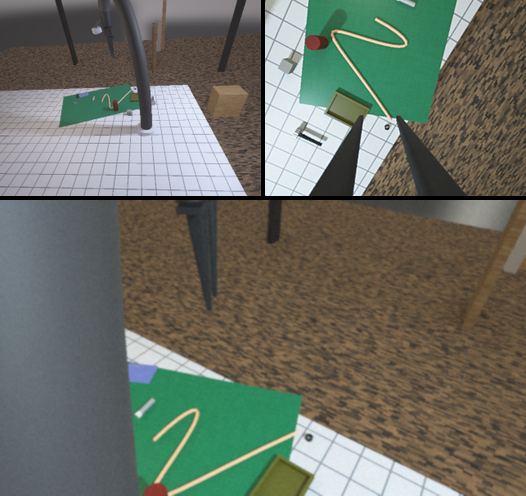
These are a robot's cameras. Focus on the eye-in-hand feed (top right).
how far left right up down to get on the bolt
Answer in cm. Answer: 17.3 cm left / 15.4 cm down
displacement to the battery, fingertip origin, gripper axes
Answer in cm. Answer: 6.3 cm right / 15.8 cm up / 25.8 cm forward
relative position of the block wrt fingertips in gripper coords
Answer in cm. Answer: 19.4 cm left / 2.1 cm up / 24.8 cm forward
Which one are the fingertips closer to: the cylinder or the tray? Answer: the cylinder
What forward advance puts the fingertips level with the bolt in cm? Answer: 26.1 cm
